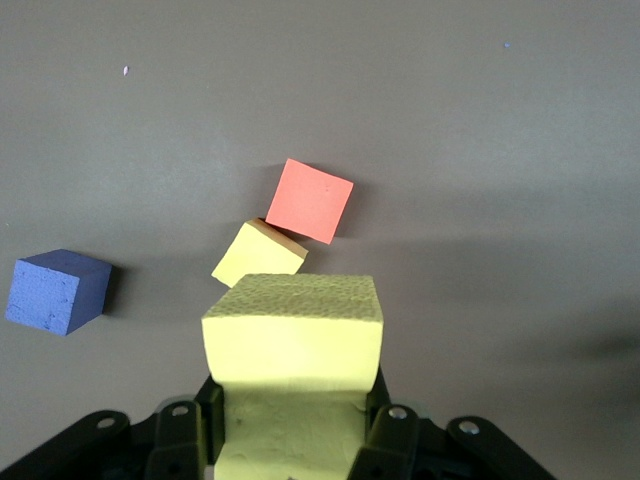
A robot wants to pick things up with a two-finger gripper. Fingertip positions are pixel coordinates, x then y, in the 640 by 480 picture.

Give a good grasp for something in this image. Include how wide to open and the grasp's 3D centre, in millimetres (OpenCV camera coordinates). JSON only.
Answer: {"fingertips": [[269, 185], [350, 215]], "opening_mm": 83, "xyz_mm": [-12, -42, 373]}

